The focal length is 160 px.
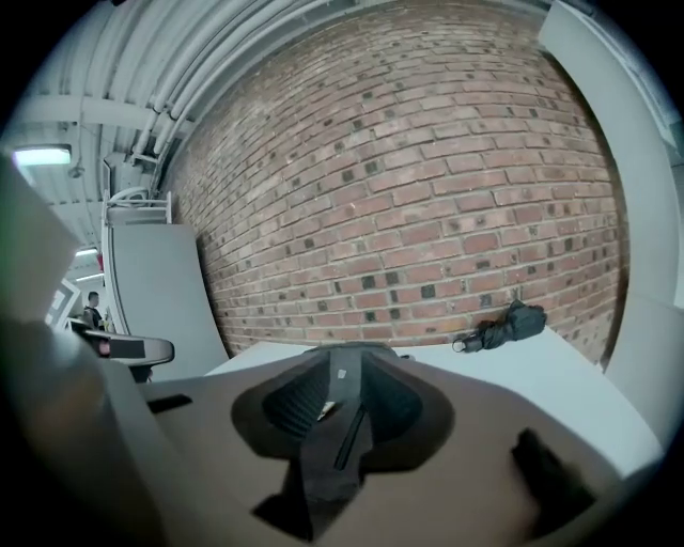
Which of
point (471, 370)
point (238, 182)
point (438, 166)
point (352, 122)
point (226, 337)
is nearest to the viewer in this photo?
point (471, 370)

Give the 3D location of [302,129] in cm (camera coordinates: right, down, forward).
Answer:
(-16.3, -56.2, 50.1)

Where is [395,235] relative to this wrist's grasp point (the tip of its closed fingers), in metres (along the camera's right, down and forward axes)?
(0.161, -0.164, 0.357)

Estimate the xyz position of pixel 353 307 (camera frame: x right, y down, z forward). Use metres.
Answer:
(0.031, 0.120, 0.552)

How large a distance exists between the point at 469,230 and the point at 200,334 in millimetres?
1355

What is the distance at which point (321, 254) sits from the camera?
56.2cm

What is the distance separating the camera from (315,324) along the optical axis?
0.624 meters

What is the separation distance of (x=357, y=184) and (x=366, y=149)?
12.4cm

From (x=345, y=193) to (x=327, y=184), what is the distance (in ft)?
0.257

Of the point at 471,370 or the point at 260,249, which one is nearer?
the point at 471,370

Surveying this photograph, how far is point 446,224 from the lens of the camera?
1.336 feet

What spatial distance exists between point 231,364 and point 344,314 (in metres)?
0.553

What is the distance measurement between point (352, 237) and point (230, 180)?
0.760 meters

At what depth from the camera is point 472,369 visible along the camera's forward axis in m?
0.301

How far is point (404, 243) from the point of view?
0.458 metres

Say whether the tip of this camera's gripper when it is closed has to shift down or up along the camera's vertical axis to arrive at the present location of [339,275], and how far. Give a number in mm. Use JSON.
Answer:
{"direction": "up", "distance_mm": 45}

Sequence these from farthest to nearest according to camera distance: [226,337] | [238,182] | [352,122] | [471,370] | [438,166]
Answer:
1. [226,337]
2. [238,182]
3. [352,122]
4. [438,166]
5. [471,370]

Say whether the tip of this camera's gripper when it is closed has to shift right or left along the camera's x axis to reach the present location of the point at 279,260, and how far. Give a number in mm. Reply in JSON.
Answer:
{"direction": "left", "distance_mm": 260}

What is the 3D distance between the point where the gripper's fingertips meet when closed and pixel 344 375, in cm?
30.8

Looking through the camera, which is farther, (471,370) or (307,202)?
(307,202)

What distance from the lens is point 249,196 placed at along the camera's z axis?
648mm

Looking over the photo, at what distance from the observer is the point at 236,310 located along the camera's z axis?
0.820 metres

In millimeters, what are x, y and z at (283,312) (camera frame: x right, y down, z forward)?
(-267, 176, 677)

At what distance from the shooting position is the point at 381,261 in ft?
1.616

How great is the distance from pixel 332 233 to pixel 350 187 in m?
0.161

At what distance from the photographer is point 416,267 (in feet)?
1.503
